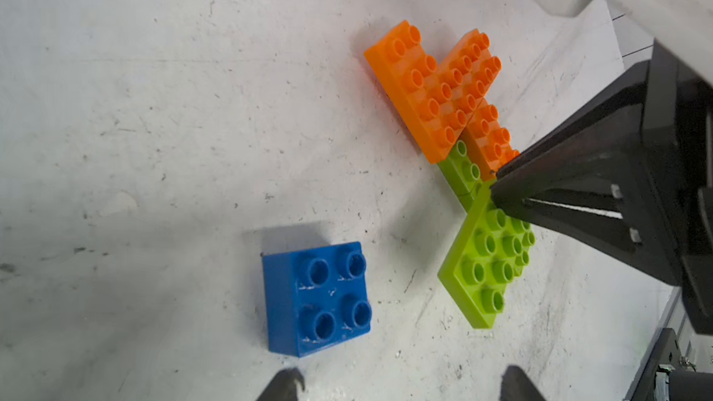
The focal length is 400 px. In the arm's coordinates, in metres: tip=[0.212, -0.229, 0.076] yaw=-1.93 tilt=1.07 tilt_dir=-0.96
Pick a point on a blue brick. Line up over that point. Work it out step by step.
Blue brick: pixel (316, 299)
Spot straight below the gripper: (252, 360)
Error right in the image ≈ 0.010 m
Error up in the image ≈ 0.019 m
Image right, in the arm's axes = (cos(yaw), sin(yaw)) = (cos(-1.93), sin(-1.93)) = (-0.352, -0.936)
Image up, in the arm's axes = (-sin(yaw), cos(yaw)) = (0.936, -0.352)
Move = error right × image right + error up × image up = 0.010 × (-0.352, -0.936) + 0.019 × (0.936, -0.352) = (0.014, -0.016) m
Target = tip + move = (0.212, -0.229) + (0.014, -0.016) = (0.226, -0.245) m
Length of the move = √(0.014² + (-0.016)²) = 0.021 m
Lined up before the move (within 0.02 m)? 0.021 ≥ 0.02, so no
